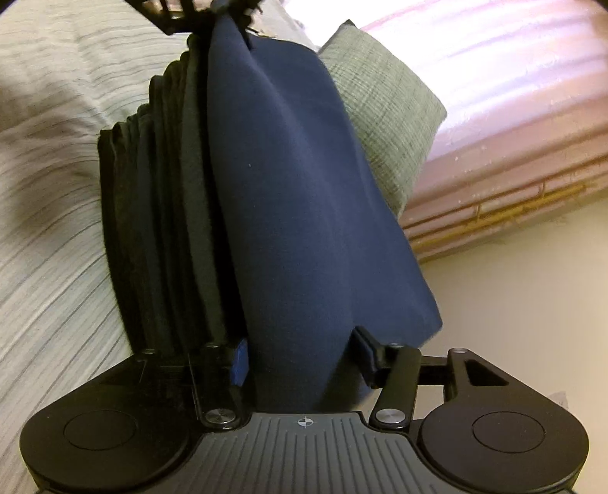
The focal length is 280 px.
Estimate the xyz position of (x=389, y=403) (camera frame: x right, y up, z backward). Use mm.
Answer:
(21, -38, -60)

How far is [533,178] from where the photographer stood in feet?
5.234

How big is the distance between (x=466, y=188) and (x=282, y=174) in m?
2.257

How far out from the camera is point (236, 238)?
120 mm

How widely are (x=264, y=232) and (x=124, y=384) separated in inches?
3.12

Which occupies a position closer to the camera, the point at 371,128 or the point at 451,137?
the point at 371,128

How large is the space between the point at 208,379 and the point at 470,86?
202.2 centimetres

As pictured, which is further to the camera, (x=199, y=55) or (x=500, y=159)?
(x=500, y=159)

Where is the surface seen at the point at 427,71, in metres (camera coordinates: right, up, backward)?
(0.773, 1.113, -1.432)

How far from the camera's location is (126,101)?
31.6 cm

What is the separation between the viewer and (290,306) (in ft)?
0.369

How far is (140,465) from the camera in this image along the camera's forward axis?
0.035 m

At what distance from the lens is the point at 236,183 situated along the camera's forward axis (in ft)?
0.400

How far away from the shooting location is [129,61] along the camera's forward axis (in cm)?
32.3

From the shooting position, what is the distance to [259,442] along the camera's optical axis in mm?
48

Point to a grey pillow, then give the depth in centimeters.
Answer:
(379, 107), 63.5 centimeters

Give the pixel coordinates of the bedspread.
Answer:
(42,123)

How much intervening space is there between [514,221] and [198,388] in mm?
2531

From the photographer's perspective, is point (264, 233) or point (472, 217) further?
point (472, 217)
